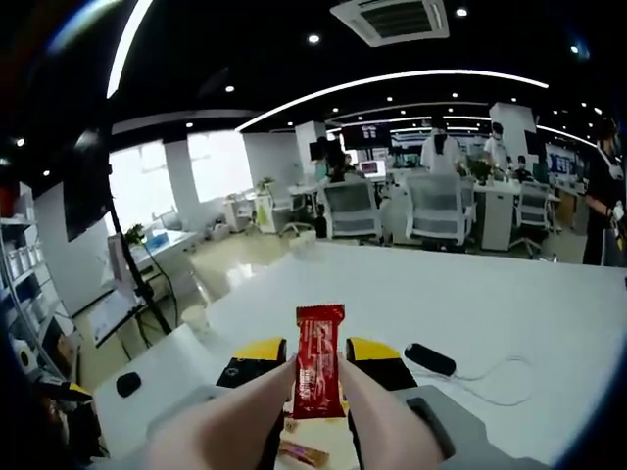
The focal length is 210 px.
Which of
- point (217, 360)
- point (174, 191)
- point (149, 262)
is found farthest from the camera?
point (174, 191)

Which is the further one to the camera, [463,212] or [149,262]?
[149,262]

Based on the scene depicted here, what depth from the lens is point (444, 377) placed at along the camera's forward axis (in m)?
0.277

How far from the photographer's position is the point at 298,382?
0.287 feet

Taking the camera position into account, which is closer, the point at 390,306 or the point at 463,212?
the point at 390,306

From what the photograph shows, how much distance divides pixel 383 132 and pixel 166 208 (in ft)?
14.248

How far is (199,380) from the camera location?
1.146ft

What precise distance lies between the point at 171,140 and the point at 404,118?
6012 mm

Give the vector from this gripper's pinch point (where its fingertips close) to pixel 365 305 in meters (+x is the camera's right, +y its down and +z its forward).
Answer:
(0.124, 0.118, 0.414)

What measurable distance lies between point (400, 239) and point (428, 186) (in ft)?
2.746

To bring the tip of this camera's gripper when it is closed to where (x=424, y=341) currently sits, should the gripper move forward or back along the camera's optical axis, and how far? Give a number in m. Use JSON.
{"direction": "forward", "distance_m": 0.250}

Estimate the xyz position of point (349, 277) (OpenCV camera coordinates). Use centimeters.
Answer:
(11.0, 11.8, 69.3)

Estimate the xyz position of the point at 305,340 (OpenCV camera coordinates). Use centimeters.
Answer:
(-0.7, 5.5, 10.7)

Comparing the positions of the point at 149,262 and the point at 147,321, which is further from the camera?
the point at 147,321

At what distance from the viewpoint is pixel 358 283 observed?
2.138 feet

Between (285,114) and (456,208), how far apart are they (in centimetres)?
507.8

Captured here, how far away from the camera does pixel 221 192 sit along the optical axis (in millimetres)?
4616

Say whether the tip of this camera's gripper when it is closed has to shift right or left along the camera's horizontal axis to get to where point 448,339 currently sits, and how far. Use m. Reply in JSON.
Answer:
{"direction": "right", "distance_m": 0.282}

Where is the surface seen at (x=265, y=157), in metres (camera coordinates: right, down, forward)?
(-1.416, -2.392, 5.314)

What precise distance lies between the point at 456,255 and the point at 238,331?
803 millimetres

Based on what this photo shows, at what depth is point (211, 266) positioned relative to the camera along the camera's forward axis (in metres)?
2.899

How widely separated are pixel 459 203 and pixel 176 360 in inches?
68.97

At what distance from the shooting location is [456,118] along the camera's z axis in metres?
3.996

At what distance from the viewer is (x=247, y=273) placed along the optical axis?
2505mm

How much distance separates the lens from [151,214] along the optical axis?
10.830ft

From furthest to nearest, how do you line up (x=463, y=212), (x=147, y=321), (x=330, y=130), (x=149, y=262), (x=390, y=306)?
(x=330, y=130) > (x=147, y=321) > (x=149, y=262) > (x=463, y=212) > (x=390, y=306)

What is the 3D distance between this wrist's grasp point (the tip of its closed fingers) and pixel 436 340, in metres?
0.385
